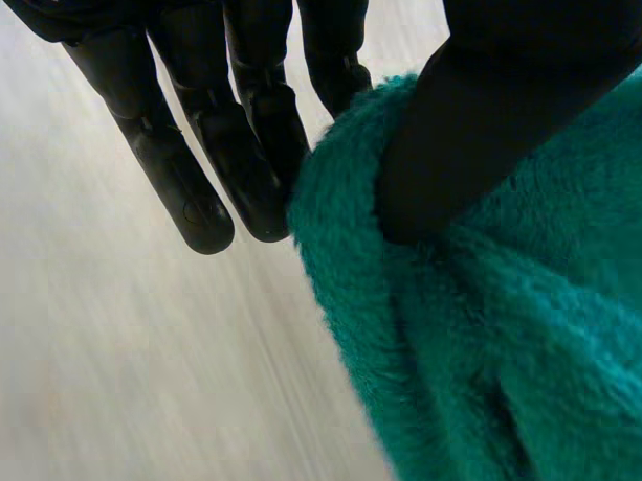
Which one's further back, the spot at (7, 153) or the spot at (403, 21)? spot at (403, 21)
Depth of the spot at (336, 368) from the viewer in m? Just the number. 0.529
How far back is the spot at (407, 33) relative to the spot at (337, 395), as seen by the camera in m? Just the number. 0.228
